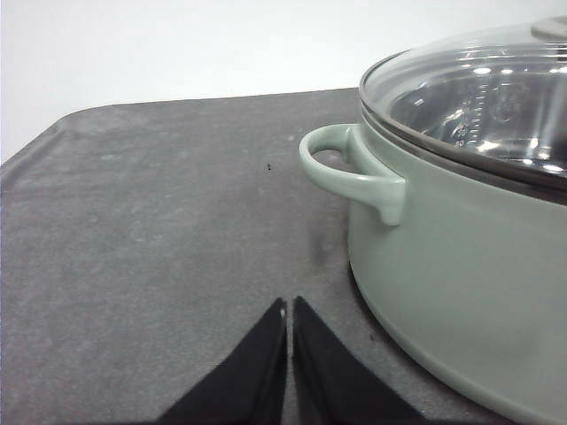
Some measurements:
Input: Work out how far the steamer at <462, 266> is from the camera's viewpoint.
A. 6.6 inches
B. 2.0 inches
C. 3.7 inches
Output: A
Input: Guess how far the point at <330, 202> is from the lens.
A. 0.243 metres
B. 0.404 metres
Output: B
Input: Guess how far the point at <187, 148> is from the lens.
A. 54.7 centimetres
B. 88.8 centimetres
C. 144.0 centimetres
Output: A
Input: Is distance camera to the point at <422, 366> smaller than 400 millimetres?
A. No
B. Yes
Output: B
